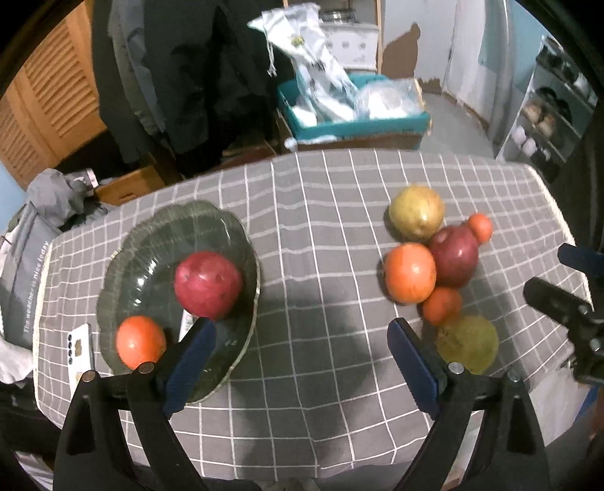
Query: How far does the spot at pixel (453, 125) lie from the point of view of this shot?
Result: 104.2 centimeters or so.
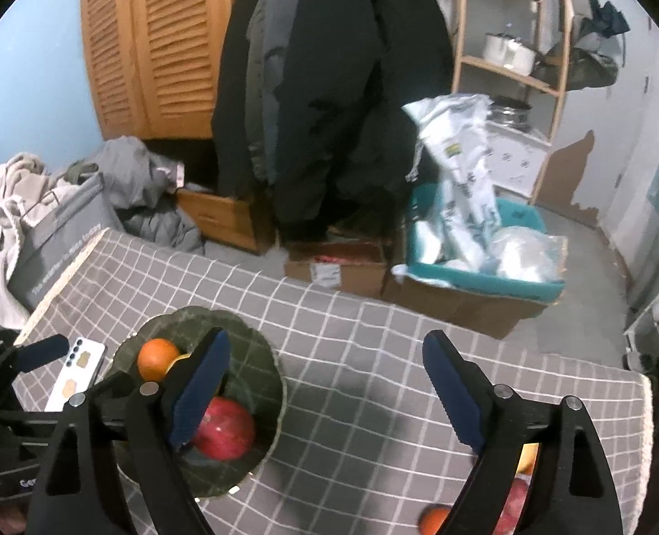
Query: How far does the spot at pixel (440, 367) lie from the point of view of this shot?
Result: 9.4 centimeters or so.
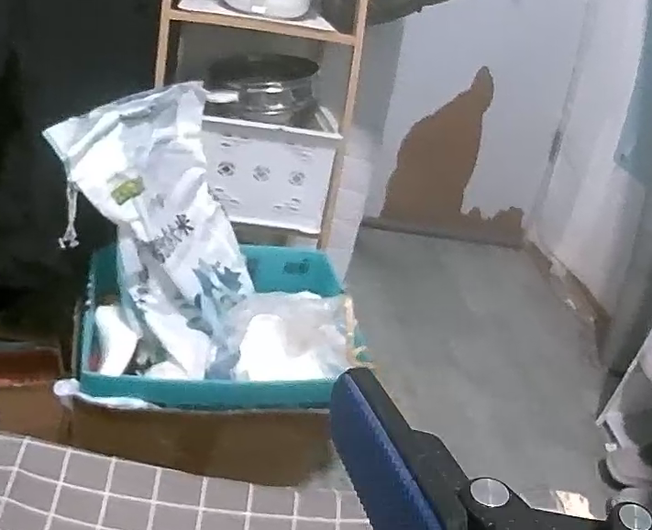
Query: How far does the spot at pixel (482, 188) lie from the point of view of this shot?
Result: 188.5 centimeters or so.
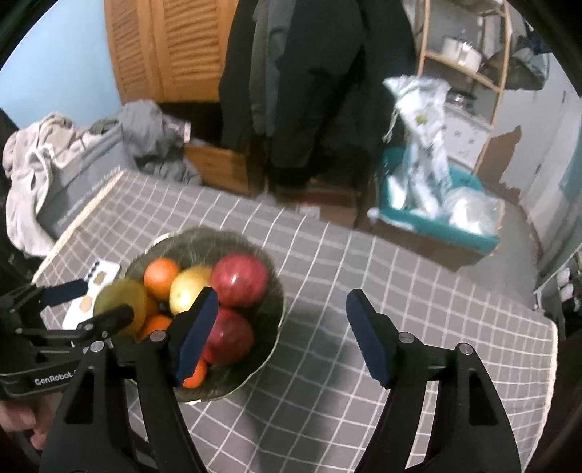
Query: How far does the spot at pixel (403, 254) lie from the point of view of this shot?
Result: 31.5 centimeters or so.
